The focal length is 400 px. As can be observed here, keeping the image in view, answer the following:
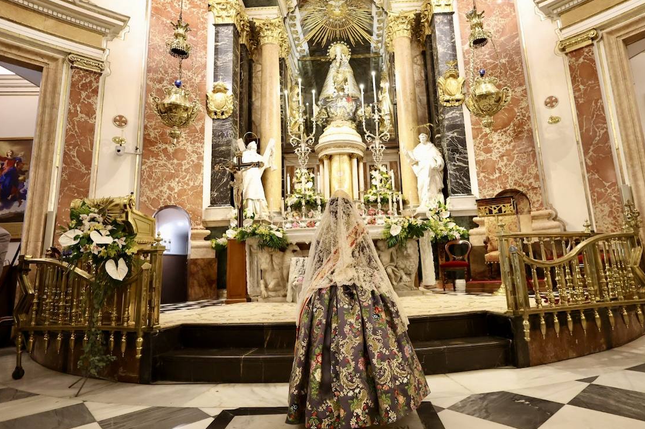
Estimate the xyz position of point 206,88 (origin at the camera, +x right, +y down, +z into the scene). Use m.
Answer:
(-2.63, -2.92, 9.28)

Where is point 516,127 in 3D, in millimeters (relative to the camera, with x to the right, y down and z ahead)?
(3936, -1769, 7758)

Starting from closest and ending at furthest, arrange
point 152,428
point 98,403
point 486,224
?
point 152,428
point 98,403
point 486,224

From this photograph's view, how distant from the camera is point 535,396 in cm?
270

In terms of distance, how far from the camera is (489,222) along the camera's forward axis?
24.9ft

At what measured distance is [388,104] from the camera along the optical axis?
12.6 m

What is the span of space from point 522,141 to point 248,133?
239 inches

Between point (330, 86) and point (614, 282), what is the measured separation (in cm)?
972

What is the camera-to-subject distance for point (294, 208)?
7952 millimetres

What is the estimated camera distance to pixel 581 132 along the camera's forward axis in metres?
6.80

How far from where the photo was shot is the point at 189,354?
3714 mm

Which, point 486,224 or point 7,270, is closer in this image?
point 7,270

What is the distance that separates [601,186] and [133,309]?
7.12 metres

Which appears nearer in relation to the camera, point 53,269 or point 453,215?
point 53,269

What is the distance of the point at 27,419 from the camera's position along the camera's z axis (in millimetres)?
2806

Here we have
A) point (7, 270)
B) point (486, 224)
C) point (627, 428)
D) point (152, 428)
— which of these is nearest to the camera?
point (627, 428)

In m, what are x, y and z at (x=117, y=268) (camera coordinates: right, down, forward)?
(-1.70, 0.44, 3.51)

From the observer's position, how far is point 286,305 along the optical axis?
5.69m

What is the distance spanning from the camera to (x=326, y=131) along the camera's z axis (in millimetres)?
10117

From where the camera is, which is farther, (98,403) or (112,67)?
(112,67)

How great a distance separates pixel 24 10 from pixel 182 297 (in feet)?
19.1

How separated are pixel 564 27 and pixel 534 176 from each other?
2864 mm

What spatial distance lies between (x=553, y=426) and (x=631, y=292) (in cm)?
264
